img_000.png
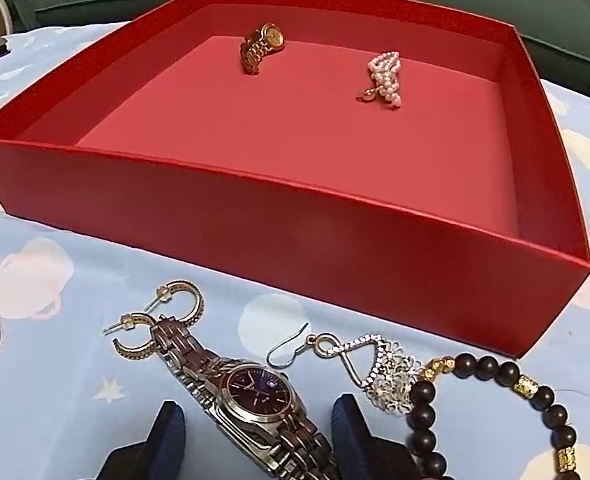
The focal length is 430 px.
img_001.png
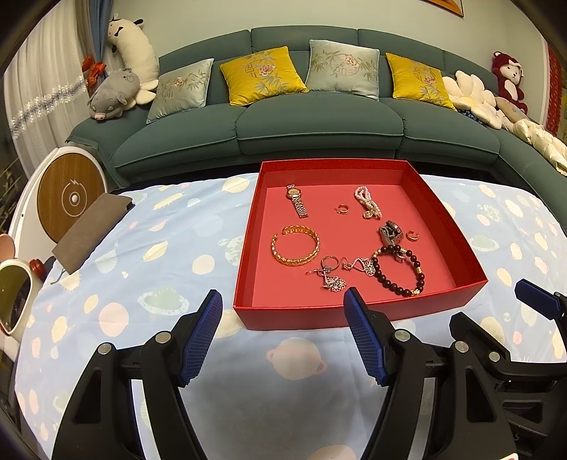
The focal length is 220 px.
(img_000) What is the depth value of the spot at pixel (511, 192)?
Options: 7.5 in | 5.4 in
7.5 in
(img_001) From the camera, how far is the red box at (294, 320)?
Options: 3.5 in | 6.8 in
6.8 in
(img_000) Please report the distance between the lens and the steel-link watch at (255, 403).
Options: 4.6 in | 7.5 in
4.6 in
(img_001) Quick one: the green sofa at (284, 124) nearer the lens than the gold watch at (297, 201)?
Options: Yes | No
No
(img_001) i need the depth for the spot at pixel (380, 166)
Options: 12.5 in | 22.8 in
12.5 in
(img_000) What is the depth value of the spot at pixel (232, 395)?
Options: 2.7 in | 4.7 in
4.7 in
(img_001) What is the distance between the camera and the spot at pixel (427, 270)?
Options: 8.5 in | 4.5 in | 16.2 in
8.5 in
